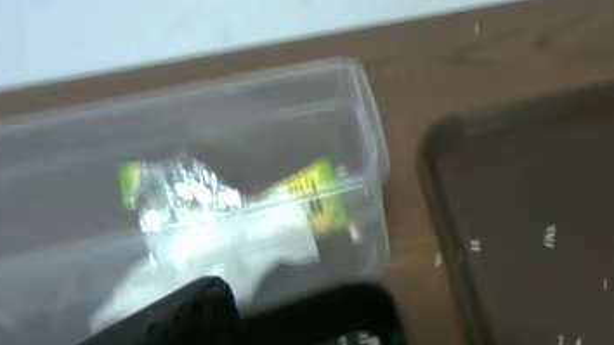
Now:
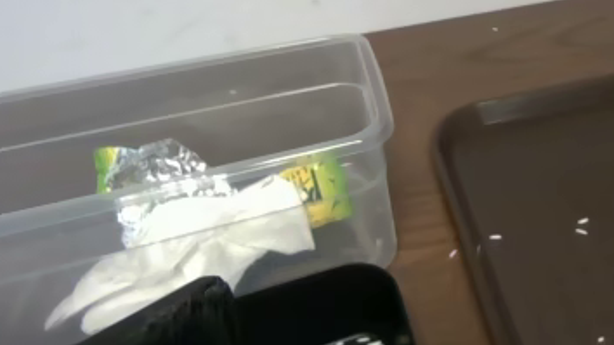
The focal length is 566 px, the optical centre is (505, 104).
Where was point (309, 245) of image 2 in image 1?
[314, 255]
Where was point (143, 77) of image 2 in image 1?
[157, 99]
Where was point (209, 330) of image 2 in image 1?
on the gripper
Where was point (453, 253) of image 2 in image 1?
[439, 261]
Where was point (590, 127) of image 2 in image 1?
[561, 138]
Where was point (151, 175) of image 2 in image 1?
[170, 190]
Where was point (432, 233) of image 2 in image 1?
[420, 239]
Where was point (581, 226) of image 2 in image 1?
[549, 238]
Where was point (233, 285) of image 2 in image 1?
[243, 294]
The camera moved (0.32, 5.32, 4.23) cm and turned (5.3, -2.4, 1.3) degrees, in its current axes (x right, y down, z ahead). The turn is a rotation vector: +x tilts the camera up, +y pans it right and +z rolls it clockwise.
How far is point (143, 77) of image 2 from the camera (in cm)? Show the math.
In image 1: (157, 99)
Lens distortion: small
Corrected for the turn = (157, 99) rotated by (-5.3, 2.4, -1.3) degrees = (188, 158)
Shift in y = 158 - 77 = 81 px
Pixels from centre = 158 - 104 = 54 px
Depth = (focal length * move down - pixels from centre * move ahead) / shift = (566 * 5.32 - 54 * 4.23) / 81 = (3011.12 - 228.42) / 81 = 2782.7 / 81 = 34.4 cm
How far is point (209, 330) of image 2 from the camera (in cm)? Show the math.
In image 1: it moves with the camera, so can't triangulate
Estimated depth ≈ 8.8 cm
